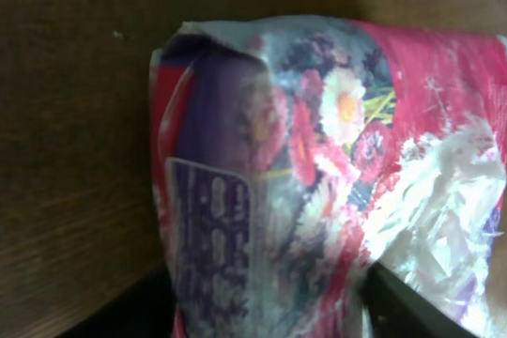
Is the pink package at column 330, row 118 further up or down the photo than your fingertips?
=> Up
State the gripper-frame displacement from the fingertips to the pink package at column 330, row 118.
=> Right 0.6 inches, up 2.1 inches, back 0.2 inches
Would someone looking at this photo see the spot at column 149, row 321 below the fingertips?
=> Yes
